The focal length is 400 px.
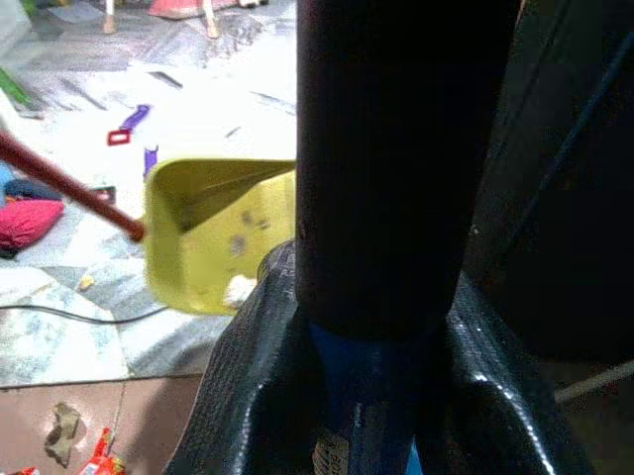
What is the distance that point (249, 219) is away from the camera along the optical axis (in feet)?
2.33

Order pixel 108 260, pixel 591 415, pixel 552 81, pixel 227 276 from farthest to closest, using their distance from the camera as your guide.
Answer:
pixel 108 260, pixel 591 415, pixel 227 276, pixel 552 81

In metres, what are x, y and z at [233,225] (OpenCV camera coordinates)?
(-0.151, -0.014, 0.710)

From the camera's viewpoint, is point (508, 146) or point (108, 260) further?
point (108, 260)

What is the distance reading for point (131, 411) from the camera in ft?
2.69

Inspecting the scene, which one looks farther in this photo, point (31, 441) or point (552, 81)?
point (31, 441)

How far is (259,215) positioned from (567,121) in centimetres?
47.4

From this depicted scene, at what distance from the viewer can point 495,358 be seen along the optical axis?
5.8cm

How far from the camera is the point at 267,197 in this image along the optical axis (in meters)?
0.71

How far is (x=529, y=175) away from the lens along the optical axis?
1.778 ft

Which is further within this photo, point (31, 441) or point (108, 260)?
point (108, 260)

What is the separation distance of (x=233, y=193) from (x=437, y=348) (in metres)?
0.67

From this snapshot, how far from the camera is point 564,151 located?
0.51 metres

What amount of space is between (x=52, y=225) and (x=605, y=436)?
1.44 metres

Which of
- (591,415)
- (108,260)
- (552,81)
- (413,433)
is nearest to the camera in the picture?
(413,433)

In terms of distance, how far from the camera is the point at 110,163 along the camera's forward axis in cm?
131.7

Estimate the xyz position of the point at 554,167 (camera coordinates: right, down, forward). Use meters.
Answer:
(0.312, -0.087, 0.530)

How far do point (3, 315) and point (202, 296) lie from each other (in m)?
0.62

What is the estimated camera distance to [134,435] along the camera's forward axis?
791 mm

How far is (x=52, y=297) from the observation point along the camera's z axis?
98.0 cm

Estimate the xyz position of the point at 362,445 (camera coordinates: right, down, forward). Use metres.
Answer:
(0.008, 0.037, 0.070)

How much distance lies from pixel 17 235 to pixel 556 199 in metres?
1.22

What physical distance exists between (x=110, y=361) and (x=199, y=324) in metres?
0.20
